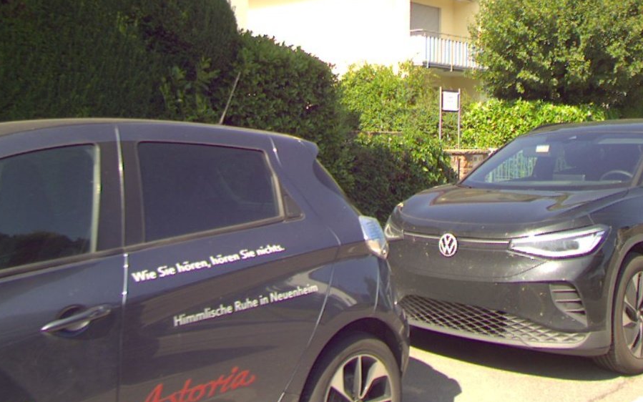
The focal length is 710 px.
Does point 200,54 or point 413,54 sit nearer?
point 200,54

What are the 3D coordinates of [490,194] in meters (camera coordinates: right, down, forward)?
(1.19, -0.05, 5.10)

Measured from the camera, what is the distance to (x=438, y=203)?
5.11m

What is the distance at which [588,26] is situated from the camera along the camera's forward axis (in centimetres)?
1489

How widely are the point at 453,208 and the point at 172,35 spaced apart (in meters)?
4.12

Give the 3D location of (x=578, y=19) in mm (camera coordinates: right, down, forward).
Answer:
(5491, -3740, 15118)

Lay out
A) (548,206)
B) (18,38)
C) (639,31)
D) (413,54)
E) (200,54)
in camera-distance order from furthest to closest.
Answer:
(413,54)
(639,31)
(200,54)
(18,38)
(548,206)

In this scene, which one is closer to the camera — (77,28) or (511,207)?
(511,207)

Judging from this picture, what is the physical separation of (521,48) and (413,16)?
868 centimetres

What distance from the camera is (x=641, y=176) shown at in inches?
197

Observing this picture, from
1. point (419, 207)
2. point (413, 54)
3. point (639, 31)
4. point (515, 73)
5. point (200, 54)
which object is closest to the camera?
point (419, 207)

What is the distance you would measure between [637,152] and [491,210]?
52.5 inches

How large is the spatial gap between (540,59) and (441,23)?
10306mm

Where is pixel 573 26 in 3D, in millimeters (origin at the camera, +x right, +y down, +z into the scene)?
(5403, -3612, 15184)

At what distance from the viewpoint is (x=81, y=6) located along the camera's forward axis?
698cm

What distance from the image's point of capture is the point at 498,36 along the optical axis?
16393mm

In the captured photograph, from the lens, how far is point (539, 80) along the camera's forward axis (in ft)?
51.9

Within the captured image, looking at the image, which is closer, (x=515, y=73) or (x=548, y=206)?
(x=548, y=206)

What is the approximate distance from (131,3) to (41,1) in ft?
3.27

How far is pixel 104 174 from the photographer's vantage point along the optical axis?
8.35 feet

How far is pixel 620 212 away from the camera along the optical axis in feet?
14.9

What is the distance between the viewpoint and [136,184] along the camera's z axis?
2620mm

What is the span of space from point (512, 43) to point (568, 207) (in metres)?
12.2
